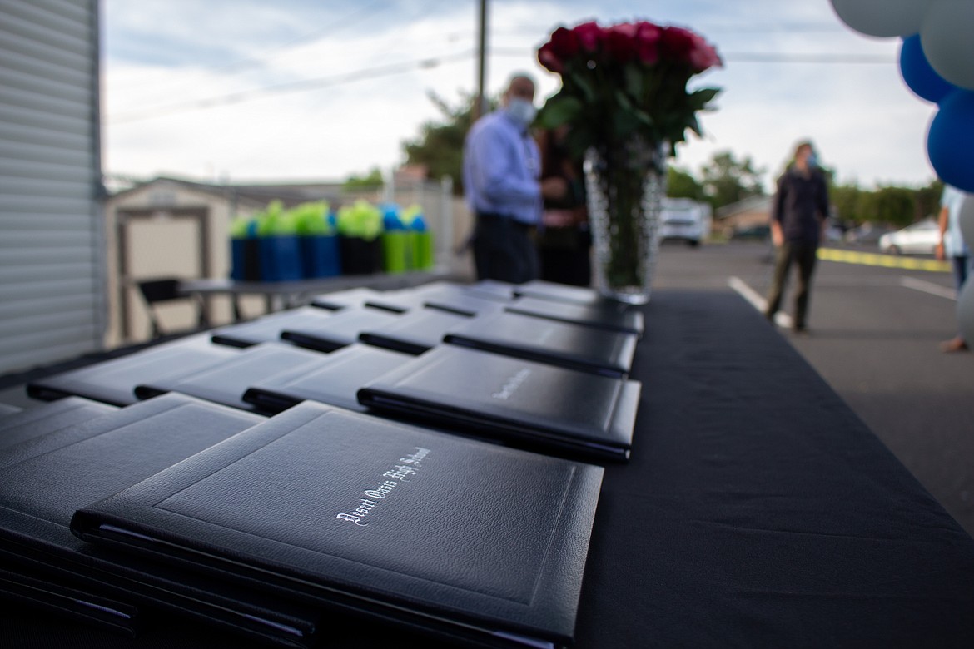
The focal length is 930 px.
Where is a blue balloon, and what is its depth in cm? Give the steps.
Pixel: (921, 72)
Edge pixels: (903, 39), (939, 101)
Span in pixels = √((939 − 903)² + (101 − 39)²) = 72 px
Real span ≈ 20.7 cm
Distance = focal length × real span ÷ span in pixels = 930 × 20.7 ÷ 72 = 267.4 cm
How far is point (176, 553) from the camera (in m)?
1.65
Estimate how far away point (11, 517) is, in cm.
169.0
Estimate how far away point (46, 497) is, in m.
1.72
